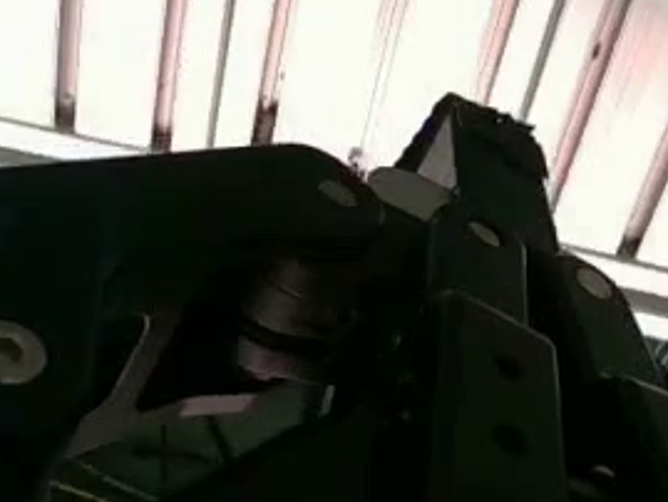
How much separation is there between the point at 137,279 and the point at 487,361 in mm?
34

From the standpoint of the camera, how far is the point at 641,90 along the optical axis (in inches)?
14.66

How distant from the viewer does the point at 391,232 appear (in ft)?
0.404

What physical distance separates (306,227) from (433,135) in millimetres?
61

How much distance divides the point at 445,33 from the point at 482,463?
0.308 metres

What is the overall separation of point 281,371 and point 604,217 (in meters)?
0.318

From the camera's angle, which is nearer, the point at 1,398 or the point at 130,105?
the point at 1,398

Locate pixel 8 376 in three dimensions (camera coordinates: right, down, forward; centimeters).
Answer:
(-2.3, 0.9, 7.4)

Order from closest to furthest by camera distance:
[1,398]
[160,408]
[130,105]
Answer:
1. [1,398]
2. [160,408]
3. [130,105]

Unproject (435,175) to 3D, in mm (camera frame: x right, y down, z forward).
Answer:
(16, -12, 152)

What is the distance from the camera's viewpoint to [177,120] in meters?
0.405

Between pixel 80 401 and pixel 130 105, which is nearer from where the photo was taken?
pixel 80 401

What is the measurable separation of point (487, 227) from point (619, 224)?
296mm

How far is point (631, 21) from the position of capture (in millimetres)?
358

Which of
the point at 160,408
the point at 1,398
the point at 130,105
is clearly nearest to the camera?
the point at 1,398

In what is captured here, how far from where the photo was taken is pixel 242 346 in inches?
4.34

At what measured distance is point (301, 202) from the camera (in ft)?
0.360

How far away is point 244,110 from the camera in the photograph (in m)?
0.398

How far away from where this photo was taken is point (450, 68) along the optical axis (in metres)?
0.377

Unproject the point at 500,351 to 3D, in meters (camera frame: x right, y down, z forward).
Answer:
(0.016, 0.010, 0.095)

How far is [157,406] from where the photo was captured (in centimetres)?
10.3

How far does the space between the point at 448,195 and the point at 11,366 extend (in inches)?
3.08
